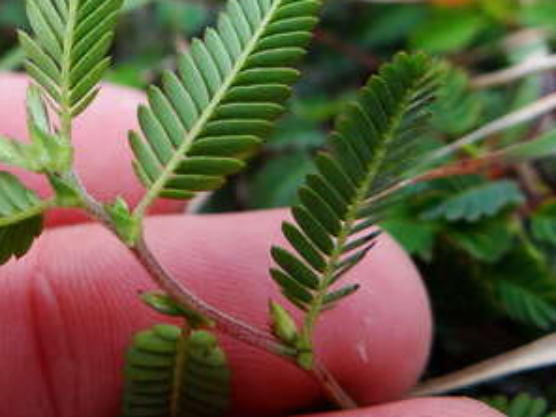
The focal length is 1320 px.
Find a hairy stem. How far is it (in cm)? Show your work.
Location: (201, 305)
Endpoints: (59, 177), (352, 406)
Apparent size = √((352 - 59)² + (406 - 177)²) = 372 px
Physical size ≈ 3.1 cm
Depth = focal length · physical size / apparent size = 1320 · 3.1 / 372 = 11.0 cm
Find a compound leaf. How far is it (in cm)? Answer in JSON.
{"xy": [230, 81], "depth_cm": 10.5}
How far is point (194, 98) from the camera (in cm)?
10.5
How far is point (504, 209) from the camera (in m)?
0.130
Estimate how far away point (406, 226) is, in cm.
12.8
